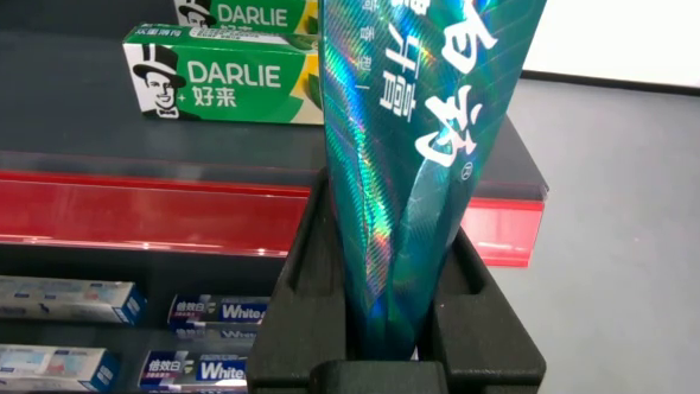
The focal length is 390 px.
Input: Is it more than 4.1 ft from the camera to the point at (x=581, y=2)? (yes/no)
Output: Yes
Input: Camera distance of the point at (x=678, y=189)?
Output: Roughly 6 ft
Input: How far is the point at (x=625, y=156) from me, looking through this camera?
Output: Roughly 6 ft
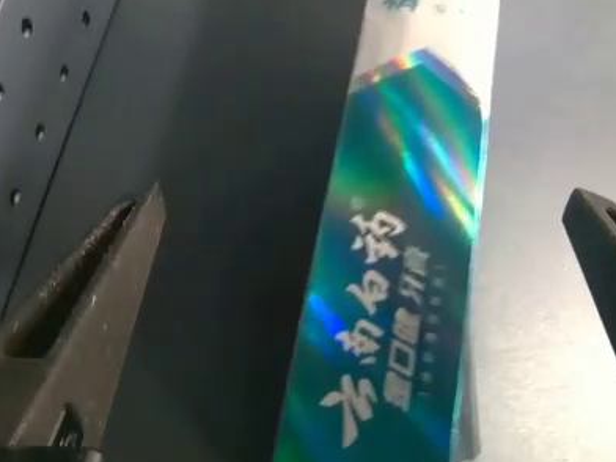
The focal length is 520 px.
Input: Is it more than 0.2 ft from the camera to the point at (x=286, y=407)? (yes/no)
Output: Yes
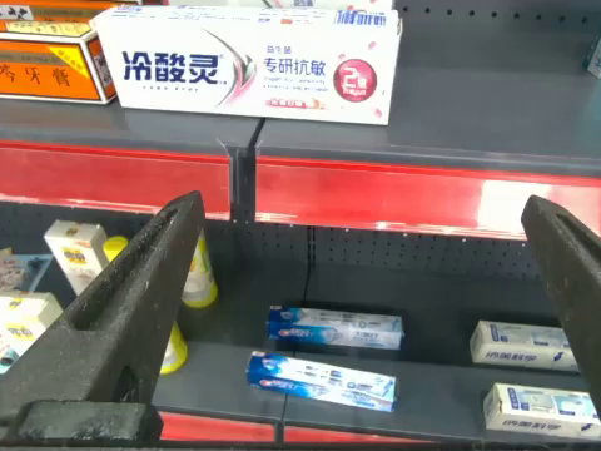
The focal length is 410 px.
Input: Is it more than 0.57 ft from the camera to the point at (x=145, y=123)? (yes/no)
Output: Yes
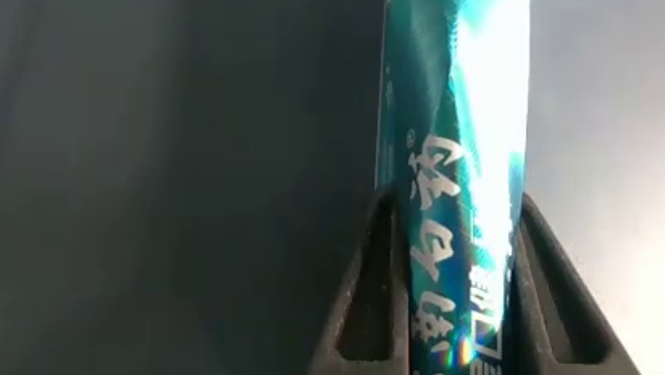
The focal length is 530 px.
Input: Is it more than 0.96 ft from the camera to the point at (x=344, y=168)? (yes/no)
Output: No
